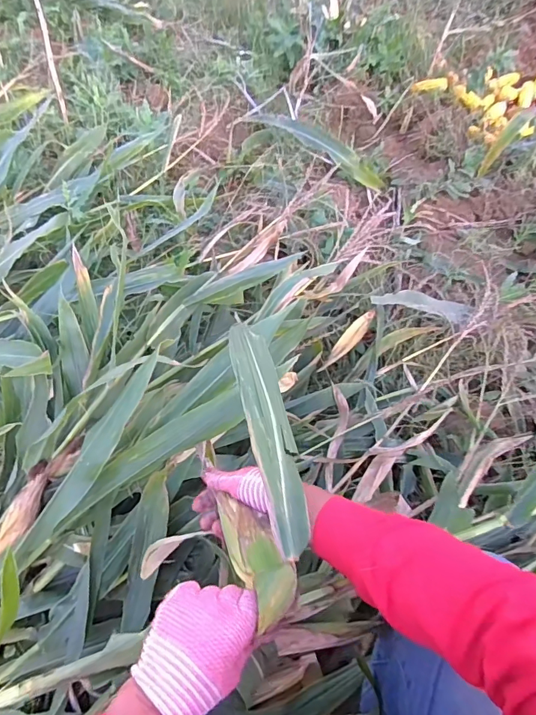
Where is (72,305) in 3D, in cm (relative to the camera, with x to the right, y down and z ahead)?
(-39.6, -10.4, 87.3)

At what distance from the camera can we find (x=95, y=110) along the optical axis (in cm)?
143.6

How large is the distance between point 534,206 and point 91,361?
1.367 meters

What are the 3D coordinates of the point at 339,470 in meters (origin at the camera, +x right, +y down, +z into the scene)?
(0.126, 0.204, 0.821)

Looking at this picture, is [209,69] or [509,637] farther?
[209,69]

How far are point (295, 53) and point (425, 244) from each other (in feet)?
3.152

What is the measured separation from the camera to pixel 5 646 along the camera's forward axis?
0.697 metres

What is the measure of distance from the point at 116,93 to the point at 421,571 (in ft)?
5.445

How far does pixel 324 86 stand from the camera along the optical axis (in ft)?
5.360

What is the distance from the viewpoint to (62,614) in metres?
0.680

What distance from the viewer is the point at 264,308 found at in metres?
0.865

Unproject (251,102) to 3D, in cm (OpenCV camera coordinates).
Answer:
(-6.6, -94.5, 167.7)

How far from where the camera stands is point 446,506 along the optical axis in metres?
0.743

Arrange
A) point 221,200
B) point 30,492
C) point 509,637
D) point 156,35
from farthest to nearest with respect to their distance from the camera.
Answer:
point 156,35 → point 221,200 → point 30,492 → point 509,637

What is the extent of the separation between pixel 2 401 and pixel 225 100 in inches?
45.89

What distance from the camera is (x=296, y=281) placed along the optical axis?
87.7cm

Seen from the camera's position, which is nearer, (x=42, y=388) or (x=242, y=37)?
(x=42, y=388)

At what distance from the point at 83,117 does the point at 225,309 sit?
3.078ft

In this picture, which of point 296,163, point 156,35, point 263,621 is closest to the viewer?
point 263,621

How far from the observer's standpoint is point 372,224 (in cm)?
124.6

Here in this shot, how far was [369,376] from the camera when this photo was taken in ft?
3.132

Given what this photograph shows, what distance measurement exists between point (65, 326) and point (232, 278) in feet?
1.138

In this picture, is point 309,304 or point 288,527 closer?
point 288,527
